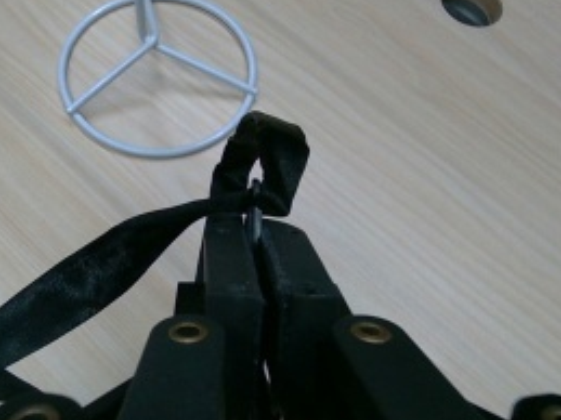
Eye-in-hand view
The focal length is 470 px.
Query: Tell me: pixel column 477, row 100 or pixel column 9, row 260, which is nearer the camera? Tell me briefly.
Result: The nearer one is pixel column 9, row 260.
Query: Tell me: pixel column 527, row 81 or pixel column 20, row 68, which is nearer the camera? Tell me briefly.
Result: The nearer one is pixel column 20, row 68.
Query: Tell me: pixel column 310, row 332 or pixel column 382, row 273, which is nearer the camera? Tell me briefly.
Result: The nearer one is pixel column 310, row 332.
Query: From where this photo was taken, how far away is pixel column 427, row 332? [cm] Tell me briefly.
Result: Maybe 29.0 cm.
